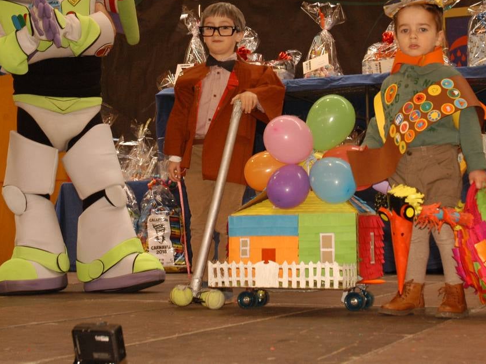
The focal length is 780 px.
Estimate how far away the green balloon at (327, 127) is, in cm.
281.6
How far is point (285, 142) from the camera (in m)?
2.678
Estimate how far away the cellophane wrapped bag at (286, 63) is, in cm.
501.2
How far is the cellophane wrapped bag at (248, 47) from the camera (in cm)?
517.6
